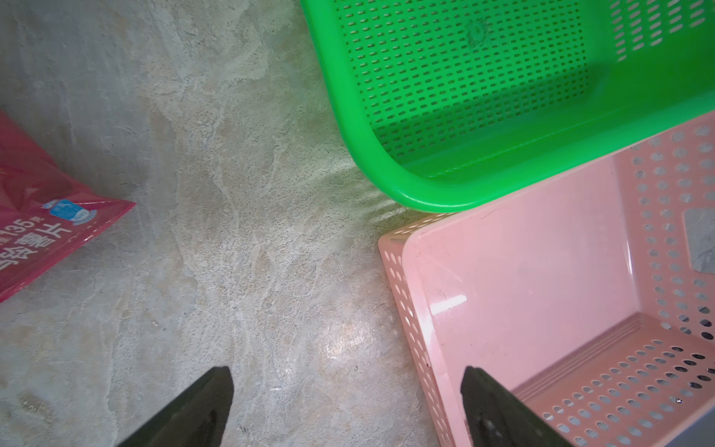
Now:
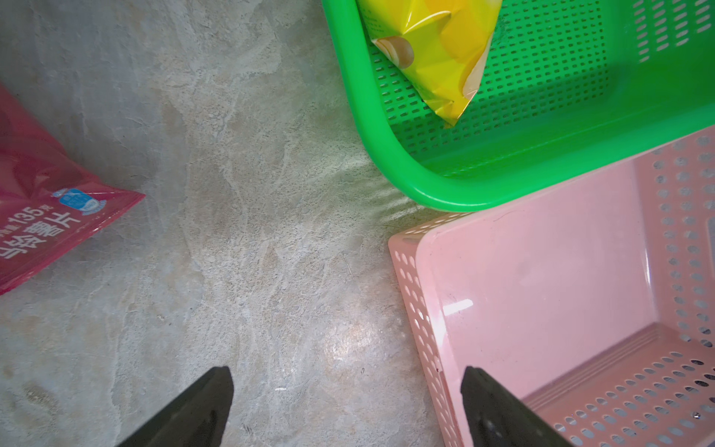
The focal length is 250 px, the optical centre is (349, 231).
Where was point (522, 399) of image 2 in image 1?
[514, 393]
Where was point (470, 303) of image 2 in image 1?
[460, 299]
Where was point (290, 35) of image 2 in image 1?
[276, 41]
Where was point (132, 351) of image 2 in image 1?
[126, 357]
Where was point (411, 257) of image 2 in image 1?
[399, 257]
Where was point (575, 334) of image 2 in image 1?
[561, 326]
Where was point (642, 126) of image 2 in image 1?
[615, 125]
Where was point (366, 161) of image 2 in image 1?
[354, 163]
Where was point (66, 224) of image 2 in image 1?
[57, 234]
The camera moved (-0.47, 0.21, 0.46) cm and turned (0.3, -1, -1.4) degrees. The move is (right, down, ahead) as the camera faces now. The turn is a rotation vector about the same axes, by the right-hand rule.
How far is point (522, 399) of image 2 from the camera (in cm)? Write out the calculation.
Same point in image 1: (514, 393)
Lens distortion: small, but non-square pixels can throw off triangulation
Estimated depth ~ 26.6 cm
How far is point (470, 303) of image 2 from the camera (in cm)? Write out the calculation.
Same point in image 1: (460, 299)
Lens distortion: small
Without the rotation = (460, 299) rotated by (-0.3, 1, 1.4) degrees = (464, 304)
Disparity in x = 464 - 470 = -6 px, too small to triangulate
Estimated depth ~ 24.8 cm
